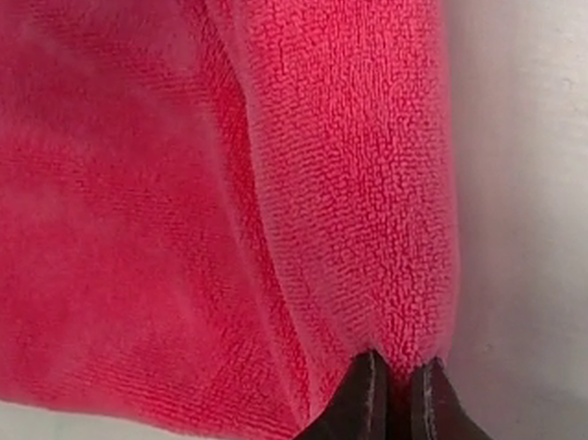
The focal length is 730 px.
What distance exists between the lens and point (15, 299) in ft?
0.732

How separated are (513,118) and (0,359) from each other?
16.4 cm

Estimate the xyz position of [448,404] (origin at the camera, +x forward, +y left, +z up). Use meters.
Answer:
(0.113, -0.025, -0.030)

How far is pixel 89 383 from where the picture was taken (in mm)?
212

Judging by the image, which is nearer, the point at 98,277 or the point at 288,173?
the point at 288,173

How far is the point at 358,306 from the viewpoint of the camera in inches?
5.63

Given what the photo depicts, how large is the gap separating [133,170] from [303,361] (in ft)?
0.232

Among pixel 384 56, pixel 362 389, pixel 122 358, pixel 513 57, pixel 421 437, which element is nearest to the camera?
pixel 421 437

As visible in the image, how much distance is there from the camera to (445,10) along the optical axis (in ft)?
0.581

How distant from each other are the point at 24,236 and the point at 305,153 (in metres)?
0.108

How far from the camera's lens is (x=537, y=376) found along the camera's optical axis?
0.545 feet

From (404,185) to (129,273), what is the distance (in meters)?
0.093

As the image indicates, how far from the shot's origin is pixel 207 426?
19.3cm

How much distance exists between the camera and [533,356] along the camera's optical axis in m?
0.167

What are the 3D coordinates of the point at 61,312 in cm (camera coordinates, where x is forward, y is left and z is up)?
(21.6, 6.5, -2.7)

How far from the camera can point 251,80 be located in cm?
15.7

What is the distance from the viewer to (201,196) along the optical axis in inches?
7.58

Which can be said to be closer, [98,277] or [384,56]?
[384,56]

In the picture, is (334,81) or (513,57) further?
(513,57)

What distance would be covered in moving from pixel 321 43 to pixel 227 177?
0.050 m

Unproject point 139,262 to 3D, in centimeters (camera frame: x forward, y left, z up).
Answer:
(20.4, 4.1, -1.2)

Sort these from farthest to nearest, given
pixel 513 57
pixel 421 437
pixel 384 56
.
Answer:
pixel 513 57 → pixel 384 56 → pixel 421 437
